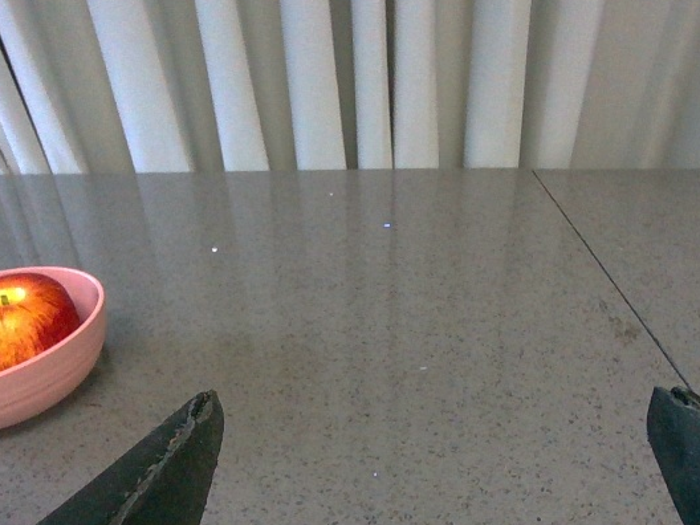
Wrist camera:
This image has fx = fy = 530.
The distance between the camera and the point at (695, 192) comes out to sixty-two centimetres.
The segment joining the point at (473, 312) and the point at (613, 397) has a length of twelve centimetres.
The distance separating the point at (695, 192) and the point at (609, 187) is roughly ten centimetres.
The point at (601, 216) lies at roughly fifty-seven centimetres from the camera.
